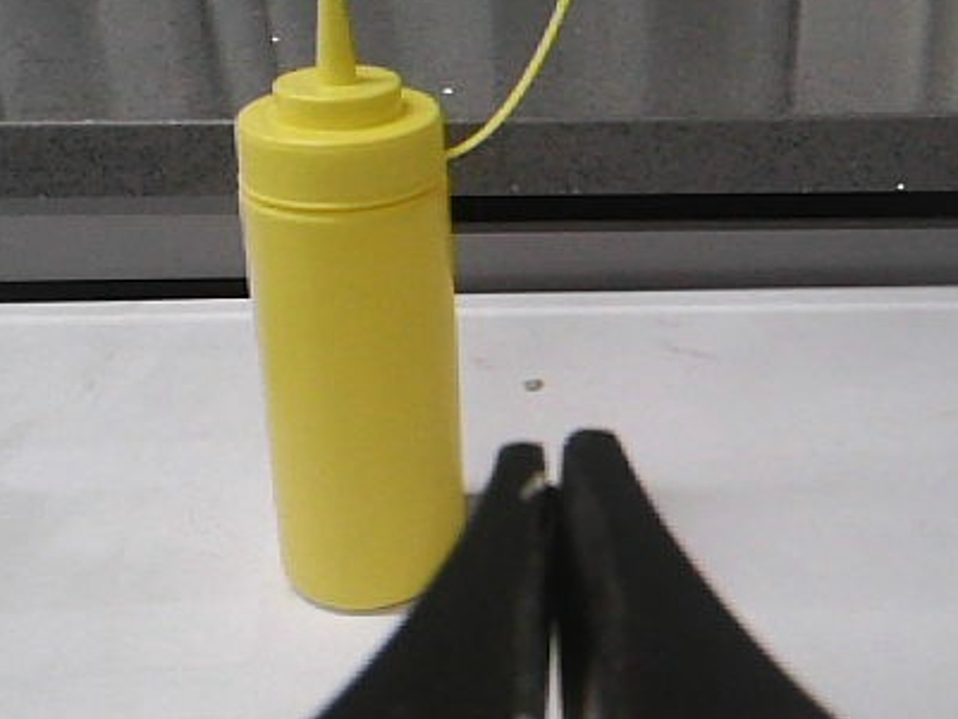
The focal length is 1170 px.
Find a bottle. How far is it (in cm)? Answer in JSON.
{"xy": [342, 158], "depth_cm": 32.9}
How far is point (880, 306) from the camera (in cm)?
58.4
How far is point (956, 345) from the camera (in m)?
0.547
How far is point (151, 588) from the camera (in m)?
0.400
